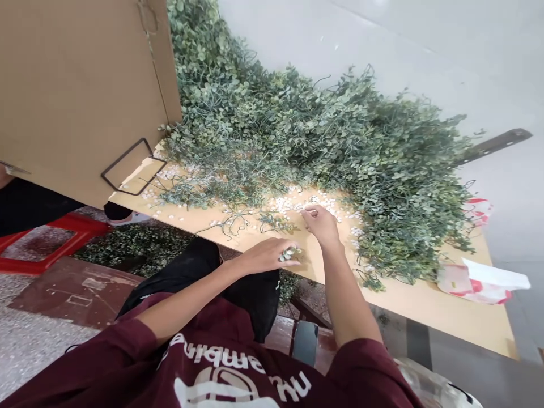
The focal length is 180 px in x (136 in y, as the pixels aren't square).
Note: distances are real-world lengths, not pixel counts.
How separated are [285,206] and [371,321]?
34.2 cm

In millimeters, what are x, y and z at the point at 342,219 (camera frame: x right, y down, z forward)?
(206, 61, 563)

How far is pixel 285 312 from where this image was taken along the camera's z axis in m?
1.094

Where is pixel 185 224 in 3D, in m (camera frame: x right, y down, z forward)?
(-0.200, 0.064, 0.391)

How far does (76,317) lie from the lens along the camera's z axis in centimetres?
40.2

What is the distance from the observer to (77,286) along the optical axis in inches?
17.02

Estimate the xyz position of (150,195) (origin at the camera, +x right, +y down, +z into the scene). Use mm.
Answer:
(-290, -25, 394)

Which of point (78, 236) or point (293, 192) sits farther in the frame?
point (78, 236)

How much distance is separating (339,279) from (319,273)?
0.318 feet

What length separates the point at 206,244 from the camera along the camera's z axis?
59.9 cm

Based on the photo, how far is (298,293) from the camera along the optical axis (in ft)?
3.780

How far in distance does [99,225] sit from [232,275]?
1106 mm

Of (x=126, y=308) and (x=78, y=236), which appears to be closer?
(x=126, y=308)

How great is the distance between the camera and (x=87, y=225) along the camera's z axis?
2.911 ft

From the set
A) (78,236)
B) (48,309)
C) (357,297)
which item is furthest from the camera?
(78,236)

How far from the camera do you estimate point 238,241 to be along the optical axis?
1.376 feet

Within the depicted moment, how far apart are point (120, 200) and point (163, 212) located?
106 millimetres

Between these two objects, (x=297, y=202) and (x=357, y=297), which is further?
(x=297, y=202)

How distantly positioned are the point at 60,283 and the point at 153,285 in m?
0.270

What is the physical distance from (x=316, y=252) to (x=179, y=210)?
37.0cm

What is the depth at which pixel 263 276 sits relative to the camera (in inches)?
21.18

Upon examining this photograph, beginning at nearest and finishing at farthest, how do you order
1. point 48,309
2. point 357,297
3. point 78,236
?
point 357,297 → point 48,309 → point 78,236

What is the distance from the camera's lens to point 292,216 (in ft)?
1.651
